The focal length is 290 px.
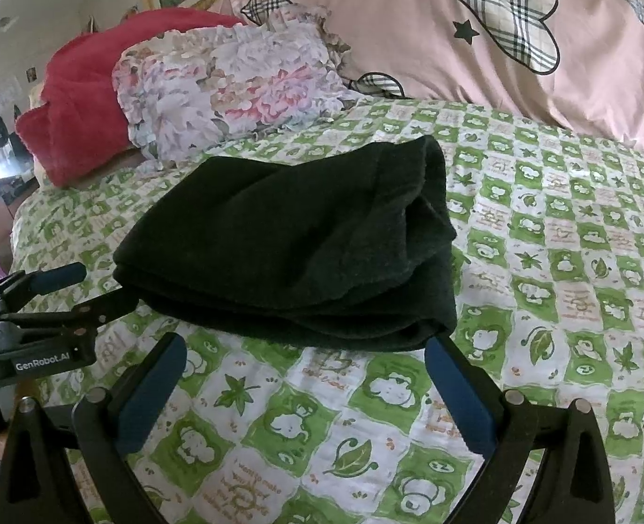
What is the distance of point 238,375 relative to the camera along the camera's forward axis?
0.16 meters

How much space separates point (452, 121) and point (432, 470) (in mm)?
410

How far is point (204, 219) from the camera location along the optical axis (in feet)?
0.63

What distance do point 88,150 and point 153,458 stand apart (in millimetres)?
507

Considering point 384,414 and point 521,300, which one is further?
point 521,300

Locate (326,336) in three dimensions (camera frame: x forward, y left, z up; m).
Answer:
(0.162, -0.003, -0.043)

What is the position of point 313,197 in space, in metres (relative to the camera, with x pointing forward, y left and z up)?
(0.167, 0.005, 0.038)

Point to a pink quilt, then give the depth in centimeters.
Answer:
(402, 36), 35.8 centimeters

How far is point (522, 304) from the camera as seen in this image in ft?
0.53

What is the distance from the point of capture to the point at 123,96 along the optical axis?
357mm

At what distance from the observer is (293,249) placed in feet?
0.52

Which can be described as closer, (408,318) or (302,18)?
(408,318)

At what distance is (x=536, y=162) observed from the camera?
27.0cm

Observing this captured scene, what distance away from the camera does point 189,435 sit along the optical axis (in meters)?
0.13

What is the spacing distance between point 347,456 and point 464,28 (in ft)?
1.72

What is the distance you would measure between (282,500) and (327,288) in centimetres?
11.1

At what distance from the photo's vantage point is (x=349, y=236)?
0.14 meters
